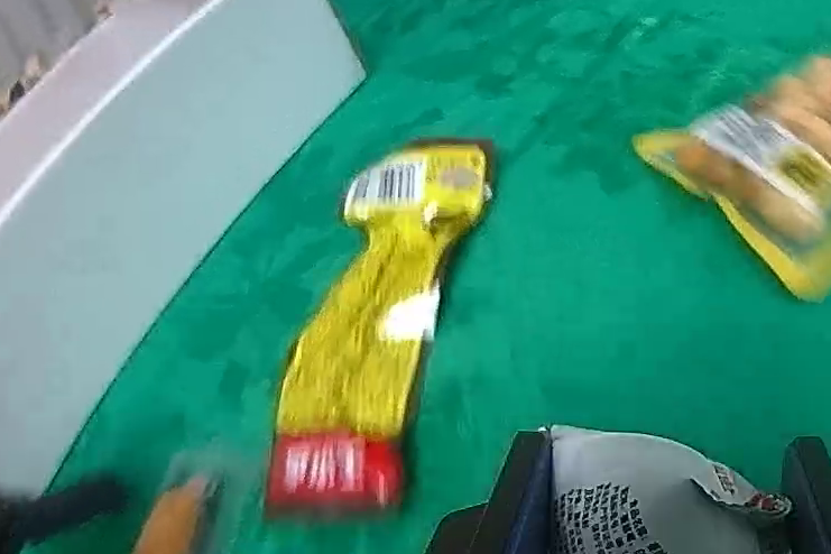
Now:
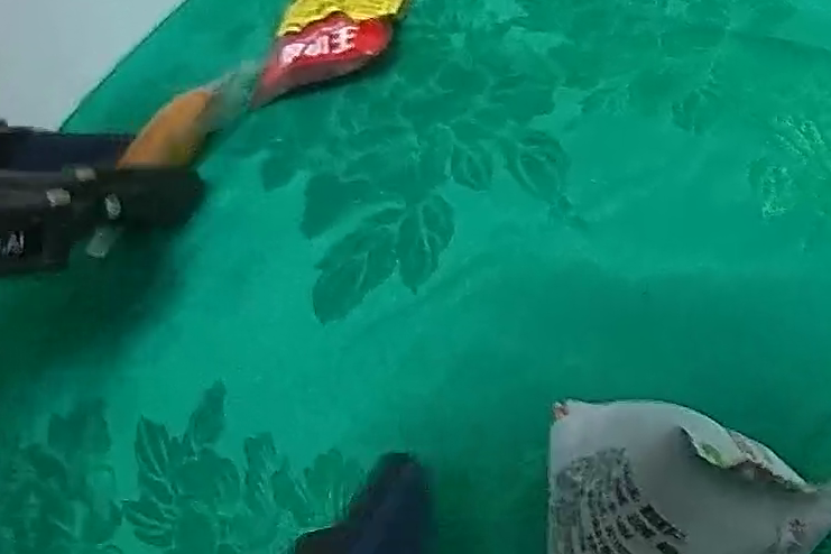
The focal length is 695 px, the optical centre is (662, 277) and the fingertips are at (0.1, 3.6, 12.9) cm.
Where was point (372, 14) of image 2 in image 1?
[378, 420]
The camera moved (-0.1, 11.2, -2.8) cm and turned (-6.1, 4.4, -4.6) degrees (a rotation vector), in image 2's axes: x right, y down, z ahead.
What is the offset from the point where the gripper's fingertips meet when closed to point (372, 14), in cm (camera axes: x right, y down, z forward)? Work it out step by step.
Match in image 1: (378, 420)
Lens distortion: too large to triangulate
Depth by eye ≈ 23.1 cm
Right of the camera ≈ -10.8 cm
Down from the camera ≈ -9.9 cm
From the fingertips = (right, down, depth) − fingertips = (-10.8, -9.9, 23.1) − (0.1, 3.6, 12.9) = (-10.9, -13.5, 10.2) cm
Would the fingertips close on that exact spot? no
